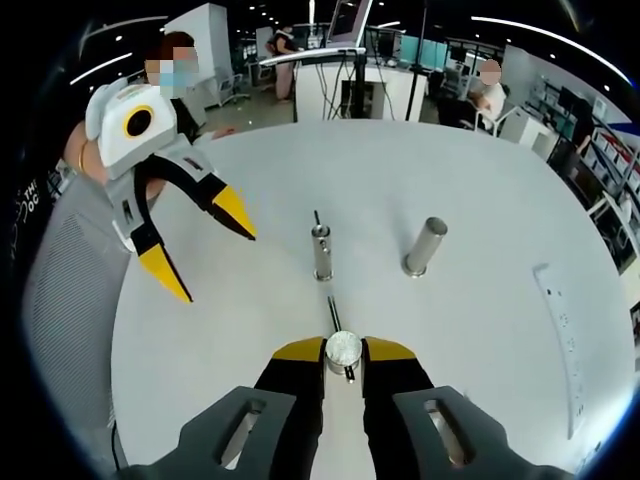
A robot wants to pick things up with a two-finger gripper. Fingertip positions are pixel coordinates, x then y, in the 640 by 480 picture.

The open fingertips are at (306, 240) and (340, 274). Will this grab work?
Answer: Yes

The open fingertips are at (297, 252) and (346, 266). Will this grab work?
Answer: Yes

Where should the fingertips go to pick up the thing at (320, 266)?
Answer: [[300, 257], [343, 254]]

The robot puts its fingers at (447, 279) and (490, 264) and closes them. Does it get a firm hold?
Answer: No

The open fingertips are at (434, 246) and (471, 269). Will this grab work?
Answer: No

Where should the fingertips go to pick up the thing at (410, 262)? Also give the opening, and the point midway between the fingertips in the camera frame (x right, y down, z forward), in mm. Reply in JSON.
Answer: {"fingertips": [[405, 235], [444, 260]], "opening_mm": 42, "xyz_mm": [81, 3, 176]}

